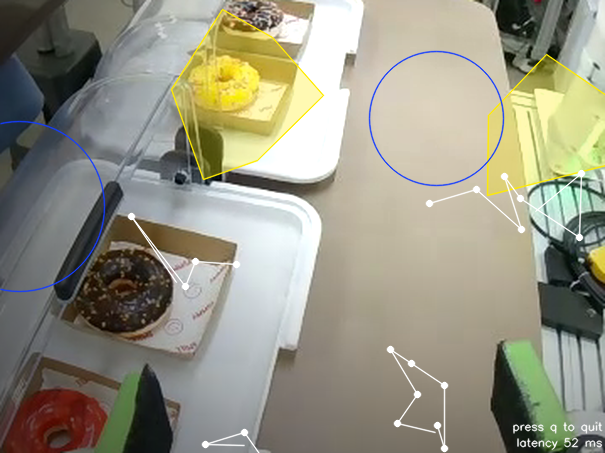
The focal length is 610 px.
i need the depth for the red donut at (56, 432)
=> 448 mm.
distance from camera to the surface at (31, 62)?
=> 1629 mm.
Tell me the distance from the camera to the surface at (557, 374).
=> 720 mm.
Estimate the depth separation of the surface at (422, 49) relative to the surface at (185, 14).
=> 320 mm.
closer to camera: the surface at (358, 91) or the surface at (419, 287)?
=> The surface at (419, 287).
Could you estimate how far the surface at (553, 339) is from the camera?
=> 751 mm.
